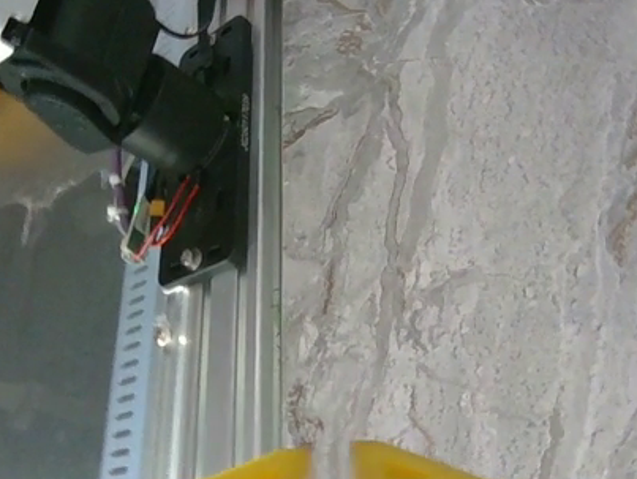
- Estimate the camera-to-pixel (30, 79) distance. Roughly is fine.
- 0.32 m
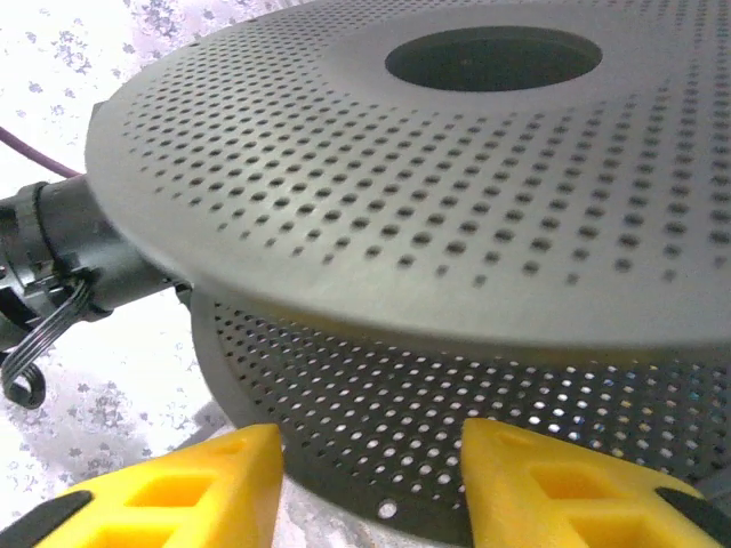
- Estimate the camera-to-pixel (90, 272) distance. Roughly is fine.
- 0.17 m
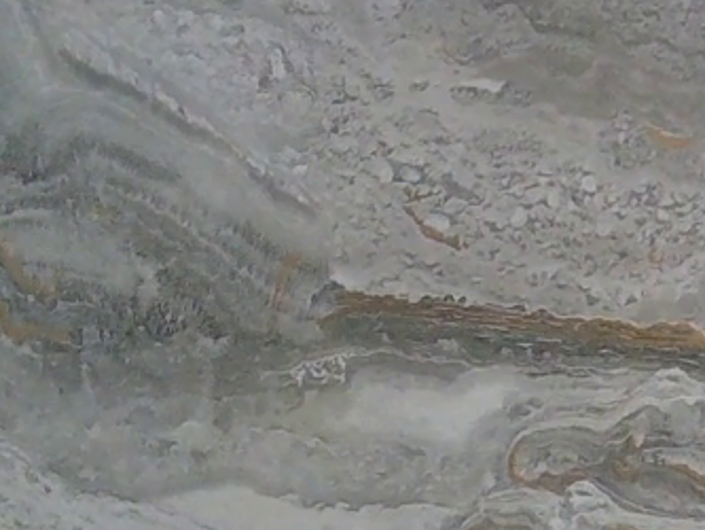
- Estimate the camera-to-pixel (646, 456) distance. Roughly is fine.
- 0.17 m
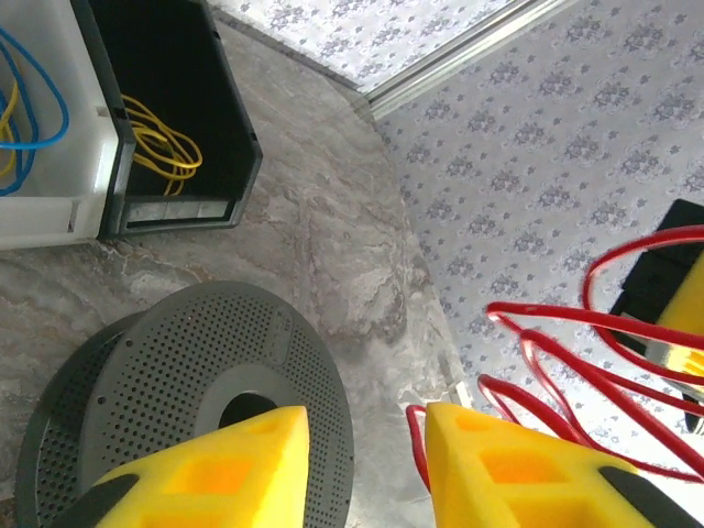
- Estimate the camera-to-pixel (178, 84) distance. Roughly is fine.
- 0.36 m
